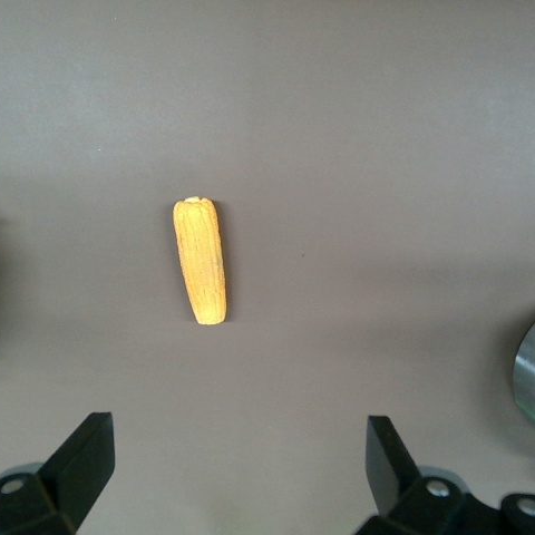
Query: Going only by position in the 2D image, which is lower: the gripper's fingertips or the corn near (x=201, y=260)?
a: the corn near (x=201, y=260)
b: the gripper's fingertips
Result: b
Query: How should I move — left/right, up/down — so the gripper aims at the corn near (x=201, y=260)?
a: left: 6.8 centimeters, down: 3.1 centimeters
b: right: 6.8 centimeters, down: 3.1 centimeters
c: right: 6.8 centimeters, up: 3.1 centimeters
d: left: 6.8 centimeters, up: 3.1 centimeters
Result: d
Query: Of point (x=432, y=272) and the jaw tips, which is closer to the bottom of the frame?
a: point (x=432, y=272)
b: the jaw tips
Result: b
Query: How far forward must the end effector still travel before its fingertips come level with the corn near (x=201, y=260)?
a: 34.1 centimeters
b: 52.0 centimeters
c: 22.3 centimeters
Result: a
